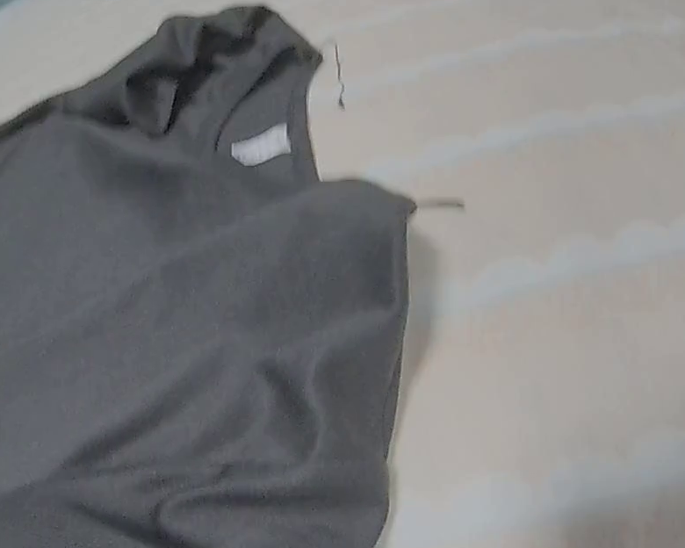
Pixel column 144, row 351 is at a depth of 6.3 in.
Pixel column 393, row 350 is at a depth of 5.9 in.
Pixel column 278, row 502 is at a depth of 4.5 in.
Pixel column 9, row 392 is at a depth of 6.3 in.
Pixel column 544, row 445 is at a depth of 5.4 in.
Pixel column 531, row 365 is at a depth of 6.1 in.
